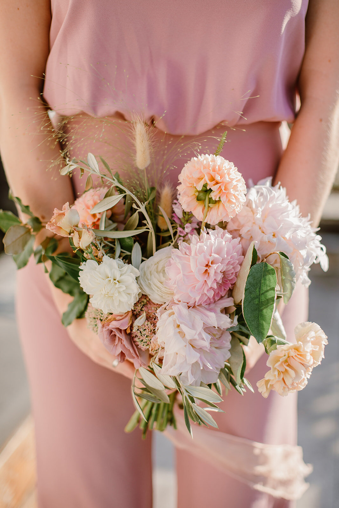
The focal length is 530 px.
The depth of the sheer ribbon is 78.2 centimetres.
